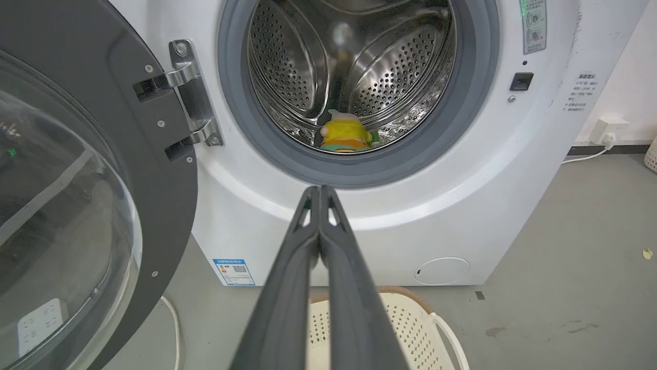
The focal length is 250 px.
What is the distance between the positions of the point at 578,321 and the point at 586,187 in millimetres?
540

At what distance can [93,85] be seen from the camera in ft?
0.721

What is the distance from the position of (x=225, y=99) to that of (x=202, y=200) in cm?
18.1

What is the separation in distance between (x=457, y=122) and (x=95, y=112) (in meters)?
0.411

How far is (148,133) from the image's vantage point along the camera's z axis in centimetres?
27.2

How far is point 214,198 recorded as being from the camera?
0.420m

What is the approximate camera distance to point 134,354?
0.524 meters

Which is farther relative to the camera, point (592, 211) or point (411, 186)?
point (592, 211)

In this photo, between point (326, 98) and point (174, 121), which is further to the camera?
point (326, 98)

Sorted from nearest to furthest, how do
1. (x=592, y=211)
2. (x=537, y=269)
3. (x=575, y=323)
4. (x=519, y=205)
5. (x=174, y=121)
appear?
(x=174, y=121), (x=519, y=205), (x=575, y=323), (x=537, y=269), (x=592, y=211)

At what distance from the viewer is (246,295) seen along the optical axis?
609mm

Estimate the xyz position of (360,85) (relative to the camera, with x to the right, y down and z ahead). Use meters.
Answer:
(0.106, -0.255, 0.692)

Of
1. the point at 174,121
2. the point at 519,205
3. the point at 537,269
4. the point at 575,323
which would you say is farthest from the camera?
the point at 537,269

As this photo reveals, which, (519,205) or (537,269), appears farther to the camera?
(537,269)

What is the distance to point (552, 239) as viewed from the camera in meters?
0.670

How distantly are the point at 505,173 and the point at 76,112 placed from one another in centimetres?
51.2

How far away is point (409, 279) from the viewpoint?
1.815ft

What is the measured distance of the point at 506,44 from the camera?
27.8 cm

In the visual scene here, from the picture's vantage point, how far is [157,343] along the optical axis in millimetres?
539

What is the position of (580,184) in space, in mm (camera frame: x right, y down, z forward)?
(899, 23, 821)

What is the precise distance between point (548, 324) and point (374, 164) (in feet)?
1.747

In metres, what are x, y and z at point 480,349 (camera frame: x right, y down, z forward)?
(0.322, 0.348, 0.487)

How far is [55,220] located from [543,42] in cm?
55.7
